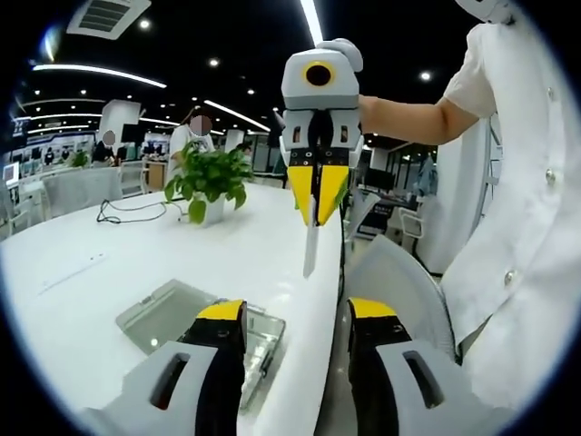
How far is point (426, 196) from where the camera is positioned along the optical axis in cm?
219.7

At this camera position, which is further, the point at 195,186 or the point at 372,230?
the point at 372,230

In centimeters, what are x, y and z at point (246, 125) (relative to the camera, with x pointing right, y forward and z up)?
(-143.8, 509.7, 270.8)

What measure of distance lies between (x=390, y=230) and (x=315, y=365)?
2938 millimetres

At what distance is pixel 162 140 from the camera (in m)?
4.057

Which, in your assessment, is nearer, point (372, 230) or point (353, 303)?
point (353, 303)

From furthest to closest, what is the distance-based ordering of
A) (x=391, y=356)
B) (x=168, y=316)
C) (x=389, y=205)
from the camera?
(x=389, y=205) > (x=168, y=316) > (x=391, y=356)

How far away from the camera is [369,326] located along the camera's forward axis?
0.073 m

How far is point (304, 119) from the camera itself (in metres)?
0.174

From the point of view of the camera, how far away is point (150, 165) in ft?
11.208

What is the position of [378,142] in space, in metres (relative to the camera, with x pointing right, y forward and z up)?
(2.357, 4.768, 2.124)

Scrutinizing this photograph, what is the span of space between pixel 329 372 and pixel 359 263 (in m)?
0.280

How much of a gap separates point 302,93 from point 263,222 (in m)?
0.693

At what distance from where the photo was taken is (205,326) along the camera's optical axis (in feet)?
0.236

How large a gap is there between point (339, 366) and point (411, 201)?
9.678 ft

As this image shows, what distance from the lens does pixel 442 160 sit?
1.909m

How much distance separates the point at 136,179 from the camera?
81.66 inches

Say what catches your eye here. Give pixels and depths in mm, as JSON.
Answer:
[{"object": "box", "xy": [259, 337], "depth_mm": 258}]
